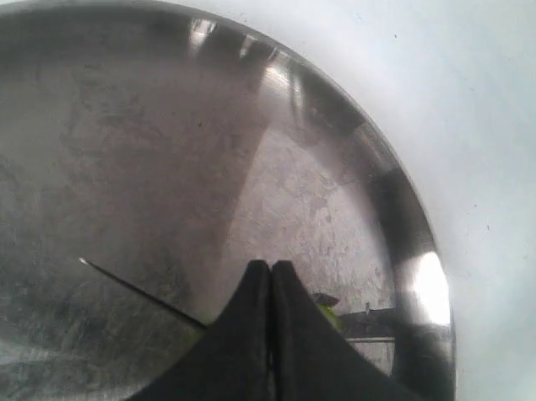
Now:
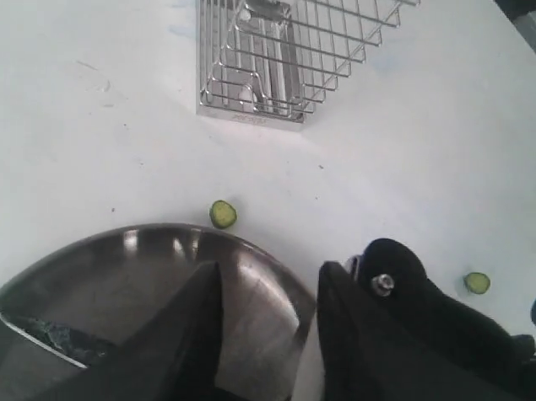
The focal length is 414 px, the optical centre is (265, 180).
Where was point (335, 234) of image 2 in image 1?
[415, 100]
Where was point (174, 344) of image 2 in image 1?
on the gripper
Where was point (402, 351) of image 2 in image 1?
on the gripper
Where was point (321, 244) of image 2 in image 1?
[396, 113]
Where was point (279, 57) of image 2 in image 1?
out of view
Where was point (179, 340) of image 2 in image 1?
on the gripper
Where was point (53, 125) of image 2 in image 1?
out of view
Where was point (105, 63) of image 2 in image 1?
out of view
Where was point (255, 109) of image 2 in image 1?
out of view
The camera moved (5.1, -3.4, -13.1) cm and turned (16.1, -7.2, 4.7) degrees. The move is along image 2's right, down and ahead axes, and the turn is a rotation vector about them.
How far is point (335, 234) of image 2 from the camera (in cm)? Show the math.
Same point in image 1: (415, 100)
Lens distortion: small
Corrected for the turn = (415, 100) rotated by (-16.1, 7.2, -4.7) degrees = (471, 202)
Shift in x = 471 − 335 = 136 px
Pixels from centre = 471 − 265 = 206 px
Depth = (focal length × move right − pixels from centre × move ahead) ÷ shift = (414 × 5.1 − 206 × (-13.1)) ÷ 136 = (2111.4 − (-2698.6)) ÷ 136 = 4810 ÷ 136 = 35.4 cm
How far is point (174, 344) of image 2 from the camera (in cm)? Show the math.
Same point in image 1: it moves with the camera, so can't triangulate
Estimated depth ≈ 8.2 cm
